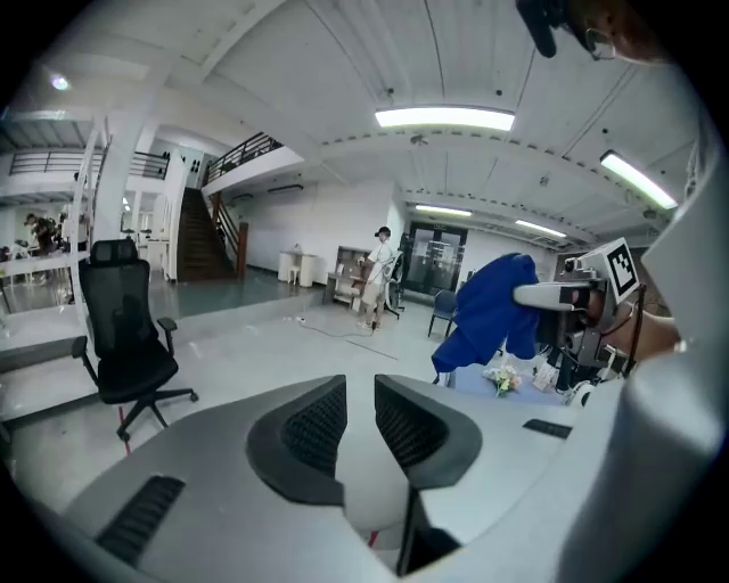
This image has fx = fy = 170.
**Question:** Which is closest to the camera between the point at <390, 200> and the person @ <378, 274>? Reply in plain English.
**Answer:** Checking the point at <390, 200> against the person @ <378, 274>, the one with less depth is the person @ <378, 274>.

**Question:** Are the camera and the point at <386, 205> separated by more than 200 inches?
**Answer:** no

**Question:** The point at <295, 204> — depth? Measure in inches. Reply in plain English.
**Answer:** From the lens, the point at <295, 204> is about 164.3 inches away.

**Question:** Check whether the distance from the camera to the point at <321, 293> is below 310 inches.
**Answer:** yes

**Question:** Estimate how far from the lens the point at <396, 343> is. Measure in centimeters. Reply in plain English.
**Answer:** The point at <396, 343> lies at roughly 245.0 centimeters from the camera.

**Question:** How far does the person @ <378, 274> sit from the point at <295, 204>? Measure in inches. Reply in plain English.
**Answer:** The direct distance between the point at <295, 204> and the person @ <378, 274> works out to 129.6 inches.

